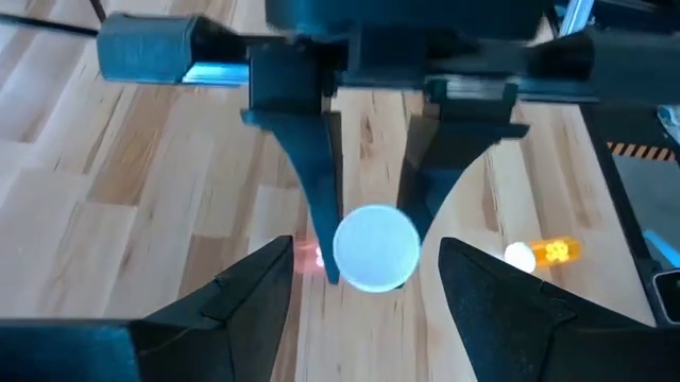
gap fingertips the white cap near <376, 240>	0.005m
